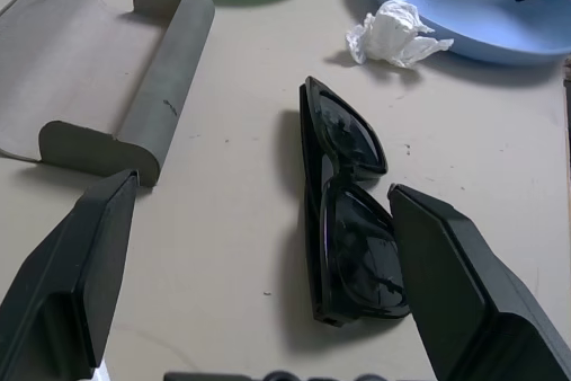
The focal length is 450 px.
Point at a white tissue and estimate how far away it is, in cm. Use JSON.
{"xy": [387, 37], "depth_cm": 31.9}
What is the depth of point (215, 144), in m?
0.247
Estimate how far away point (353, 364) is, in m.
0.177
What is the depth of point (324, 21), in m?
0.362
